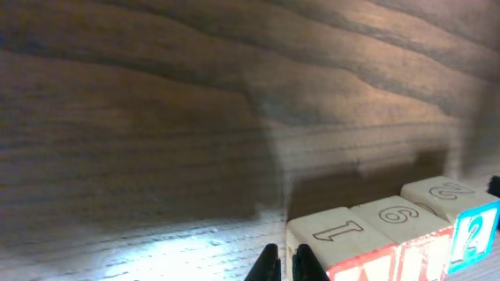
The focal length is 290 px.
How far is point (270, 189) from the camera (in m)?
0.106
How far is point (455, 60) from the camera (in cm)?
12.7
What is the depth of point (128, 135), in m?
0.081
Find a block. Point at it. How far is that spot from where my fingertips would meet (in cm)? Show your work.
Where the fingertips would meet: at (281, 261), depth ~ 9.5 cm
Block: at (462, 204), depth ~ 11.7 cm
Ahead = object depth - fingertip depth = 11.7 - 9.5 = 2.2 cm
Right of the fingertips ~ 7.4 cm
Down from the fingertips ~ -1.5 cm
Straight-line distance = sqrt(ahead**2 + right**2 + down**2) = sqrt(2.2**2 + 7.4**2 + (-1.5)**2) = 7.9 cm
